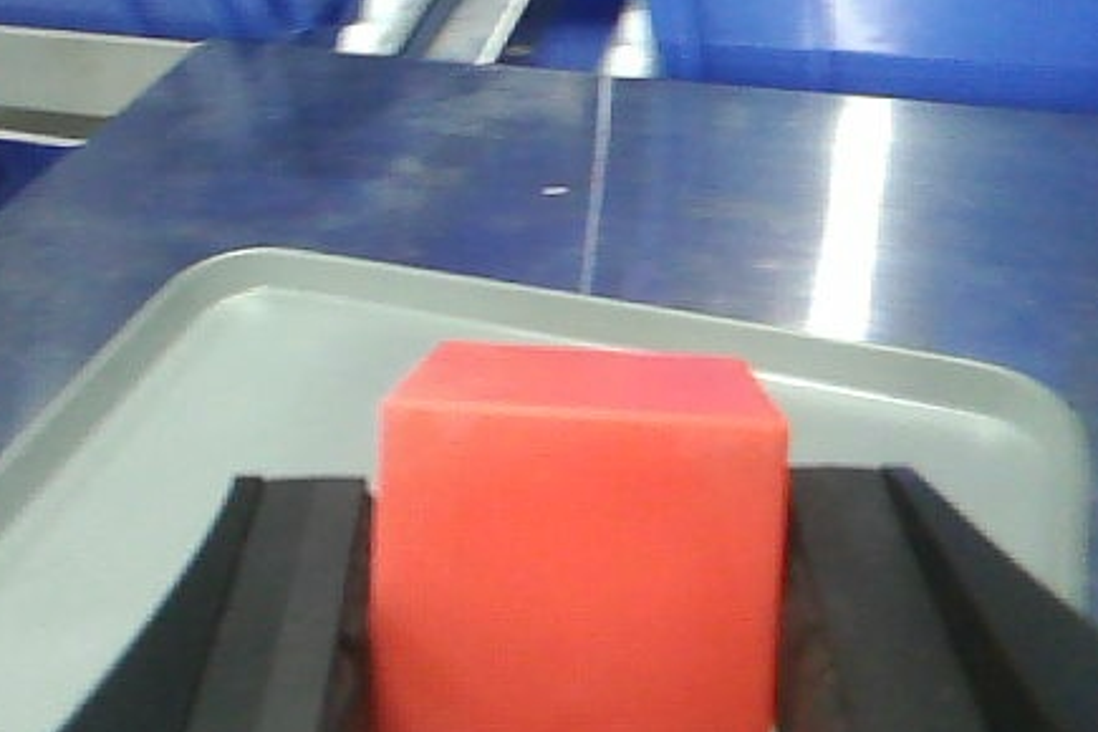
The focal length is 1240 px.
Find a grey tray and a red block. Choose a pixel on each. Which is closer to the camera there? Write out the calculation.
Grey tray: at (66, 591), depth ≈ 40.1 cm
Red block: at (579, 602), depth ≈ 10.6 cm
Depths: 10.6 < 40.1
Closer: red block
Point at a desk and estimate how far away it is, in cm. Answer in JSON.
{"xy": [1028, 263], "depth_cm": 47.4}
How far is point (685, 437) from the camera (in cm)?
10.2
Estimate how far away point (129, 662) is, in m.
0.089
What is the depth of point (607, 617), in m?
0.106
